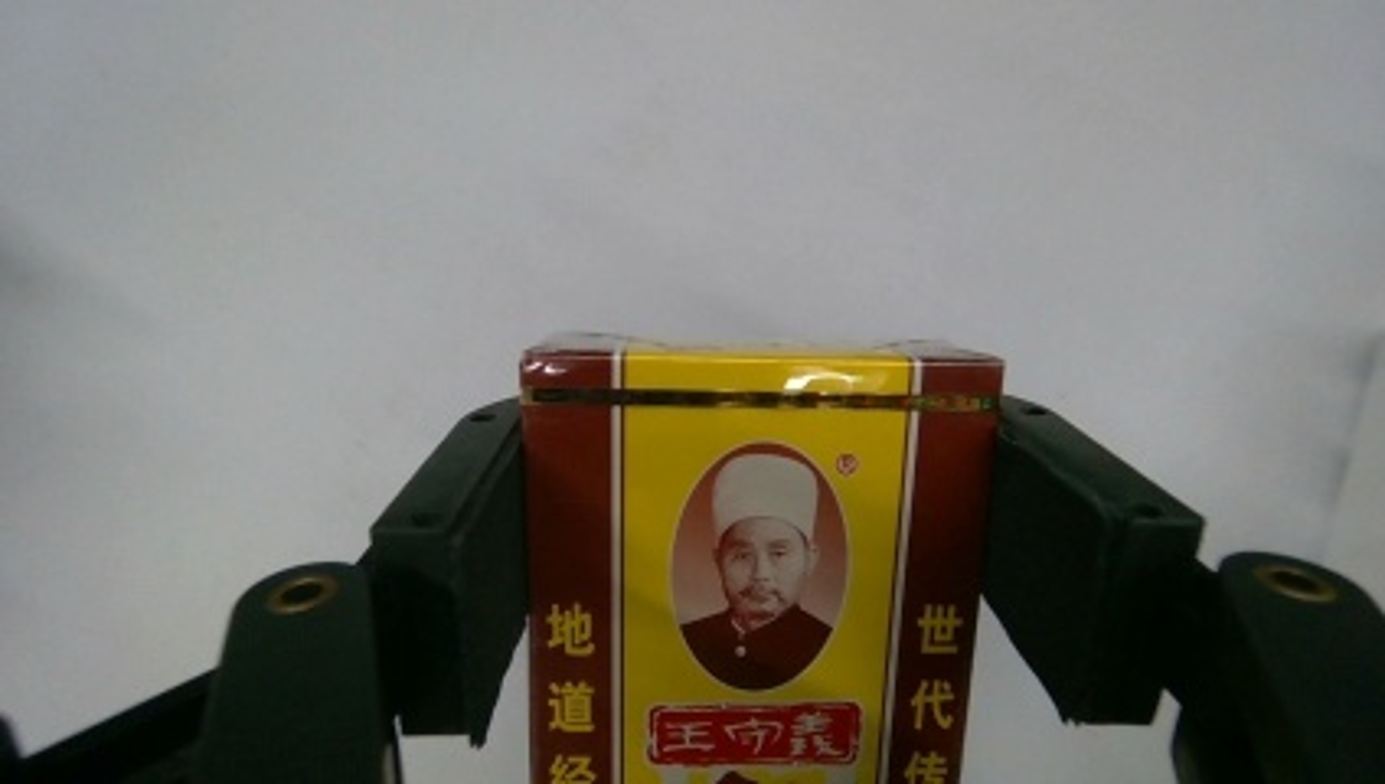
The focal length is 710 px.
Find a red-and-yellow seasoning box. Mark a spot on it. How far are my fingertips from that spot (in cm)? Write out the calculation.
Where the fingertips would meet: at (747, 433), depth ≈ 11.2 cm
Red-and-yellow seasoning box: at (762, 475), depth ≈ 8.5 cm
Ahead = object depth - fingertip depth = 8.5 - 11.2 = -2.7 cm
Right of the fingertips ≈ 0.0 cm
Down from the fingertips ≈ 0.4 cm
Total distance = sqrt(ahead^2 + right^2 + down^2) = sqrt((-2.7)^2 + 0.0^2 + 0.4^2) = 2.7 cm
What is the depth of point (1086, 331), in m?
0.208
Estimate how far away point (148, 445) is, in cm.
20.1
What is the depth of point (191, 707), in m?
0.063
